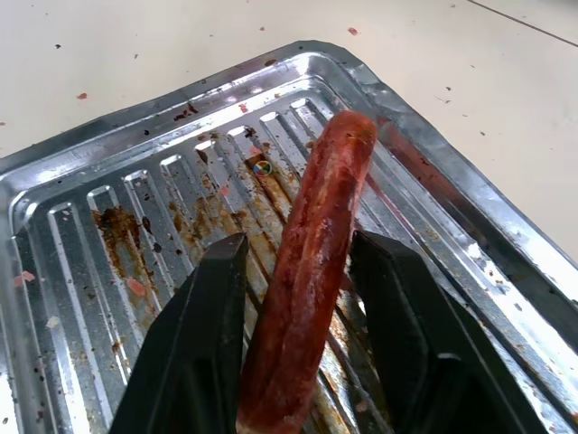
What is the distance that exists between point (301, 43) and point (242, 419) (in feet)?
0.431

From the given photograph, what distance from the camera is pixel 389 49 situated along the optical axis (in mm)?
155

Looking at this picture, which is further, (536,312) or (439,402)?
(536,312)

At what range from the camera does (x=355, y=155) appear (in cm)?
9.9

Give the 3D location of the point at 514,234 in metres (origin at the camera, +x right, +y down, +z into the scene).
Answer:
(0.064, 0.005, 0.099)

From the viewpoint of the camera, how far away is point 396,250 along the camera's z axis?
0.275 ft

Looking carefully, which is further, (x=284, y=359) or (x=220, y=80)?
(x=220, y=80)

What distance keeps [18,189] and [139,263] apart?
52 mm

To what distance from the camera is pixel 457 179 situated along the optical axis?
0.360 feet

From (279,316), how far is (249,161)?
0.062 metres

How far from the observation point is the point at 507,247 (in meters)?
0.098

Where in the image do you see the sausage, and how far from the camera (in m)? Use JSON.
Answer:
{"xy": [312, 272], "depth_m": 0.084}

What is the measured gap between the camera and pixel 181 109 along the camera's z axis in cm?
13.5

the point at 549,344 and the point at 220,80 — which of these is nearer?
the point at 549,344

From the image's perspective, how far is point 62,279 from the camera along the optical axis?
10.6 centimetres

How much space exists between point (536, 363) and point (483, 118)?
86mm

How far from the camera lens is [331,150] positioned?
101 mm

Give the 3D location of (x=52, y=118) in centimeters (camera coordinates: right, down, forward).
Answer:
(-9.3, -3.9, 14.3)
